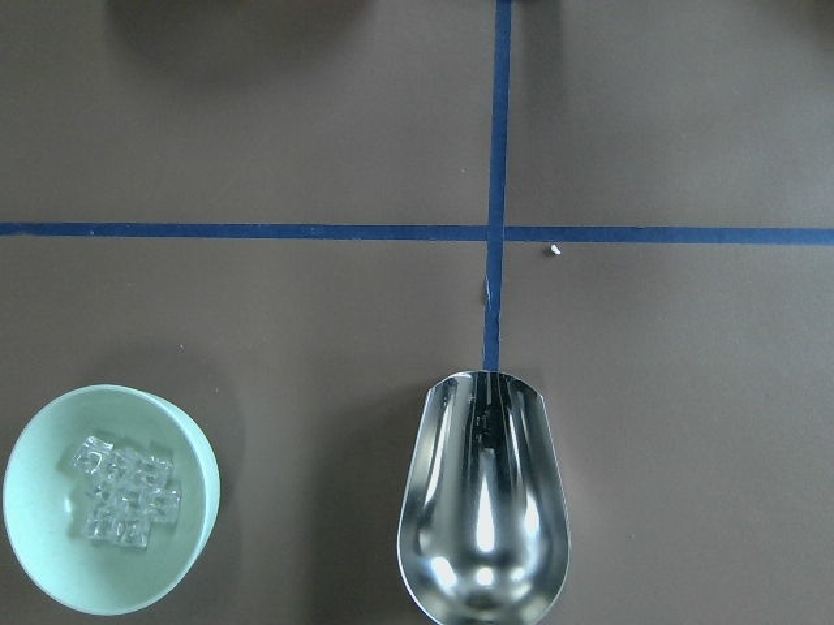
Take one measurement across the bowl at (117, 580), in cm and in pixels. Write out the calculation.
Real size ≈ 13.8 cm
Opposite edges: (52, 598), (163, 398)
Size in pixels = √((163 - 52)² + (598 - 398)²) = 229 px
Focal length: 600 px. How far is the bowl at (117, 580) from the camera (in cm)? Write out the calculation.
Depth = focal length × real size / size in pixels = 600 × 13.8 / 229 = 36.2 cm
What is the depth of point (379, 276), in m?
0.401
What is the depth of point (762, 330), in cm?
36.5
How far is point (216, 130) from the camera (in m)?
0.423
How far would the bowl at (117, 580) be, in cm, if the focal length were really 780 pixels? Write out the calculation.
Depth = focal length × real size / size in pixels = 780 × 13.8 / 229 = 47.0 cm
